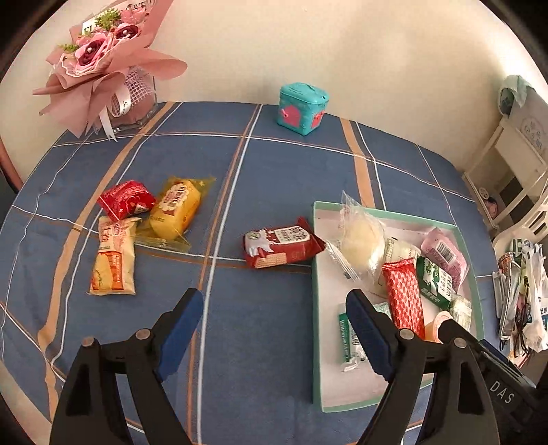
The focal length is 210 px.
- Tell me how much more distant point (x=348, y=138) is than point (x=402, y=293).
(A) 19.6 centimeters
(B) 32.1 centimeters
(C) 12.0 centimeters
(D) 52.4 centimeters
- (A)
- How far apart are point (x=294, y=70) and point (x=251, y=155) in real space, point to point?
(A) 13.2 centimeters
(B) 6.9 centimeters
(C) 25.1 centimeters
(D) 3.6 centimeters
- (C)
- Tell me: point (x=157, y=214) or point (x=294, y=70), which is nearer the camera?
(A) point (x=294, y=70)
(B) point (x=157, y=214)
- (B)
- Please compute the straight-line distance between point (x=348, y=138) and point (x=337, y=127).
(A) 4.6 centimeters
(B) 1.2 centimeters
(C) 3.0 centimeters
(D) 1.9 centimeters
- (A)
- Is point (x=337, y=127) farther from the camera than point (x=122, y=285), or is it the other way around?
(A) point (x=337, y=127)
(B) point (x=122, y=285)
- (A)
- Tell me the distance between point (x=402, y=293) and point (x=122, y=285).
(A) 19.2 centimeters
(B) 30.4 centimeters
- (B)
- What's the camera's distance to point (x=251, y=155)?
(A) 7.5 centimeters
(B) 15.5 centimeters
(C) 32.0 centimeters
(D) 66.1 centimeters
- (C)
